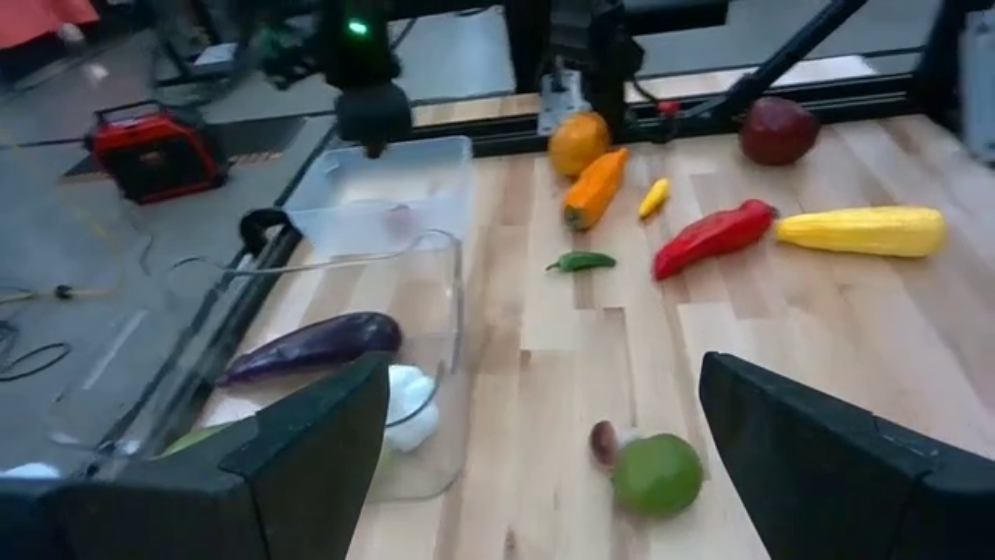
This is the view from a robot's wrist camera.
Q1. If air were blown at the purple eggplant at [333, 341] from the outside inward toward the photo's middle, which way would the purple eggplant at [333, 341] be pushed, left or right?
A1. Right.

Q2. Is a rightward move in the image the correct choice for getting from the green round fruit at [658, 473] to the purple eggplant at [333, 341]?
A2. No.

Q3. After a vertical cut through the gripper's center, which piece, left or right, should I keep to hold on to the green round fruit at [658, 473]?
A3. Right.

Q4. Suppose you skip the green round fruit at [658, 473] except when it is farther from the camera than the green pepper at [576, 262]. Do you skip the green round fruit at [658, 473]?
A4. Yes.

